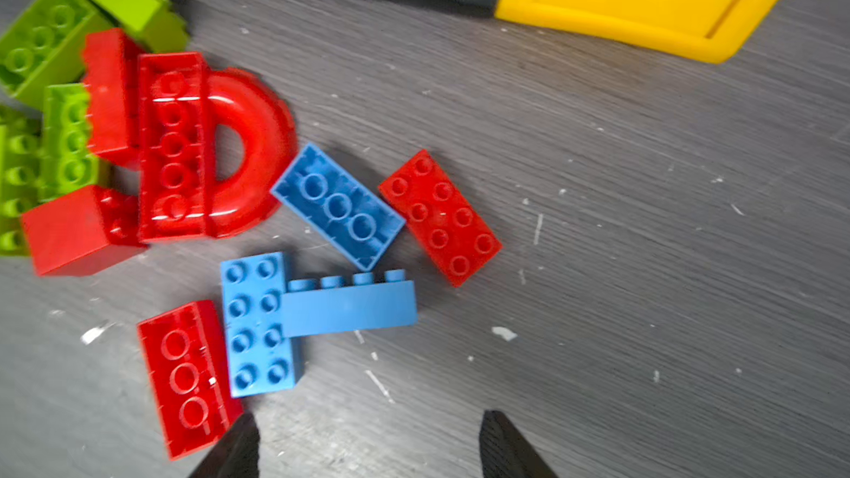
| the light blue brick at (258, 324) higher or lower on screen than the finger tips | higher |
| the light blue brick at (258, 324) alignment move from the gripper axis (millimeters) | left by 56, then down by 39 |
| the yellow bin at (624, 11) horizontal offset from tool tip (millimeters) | right by 126 |
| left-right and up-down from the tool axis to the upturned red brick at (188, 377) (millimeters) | left by 92, then down by 61 |
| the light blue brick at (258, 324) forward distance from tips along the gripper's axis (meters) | 0.08 |
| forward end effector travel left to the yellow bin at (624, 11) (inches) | 6 |
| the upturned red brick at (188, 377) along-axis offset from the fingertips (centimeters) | 7 |
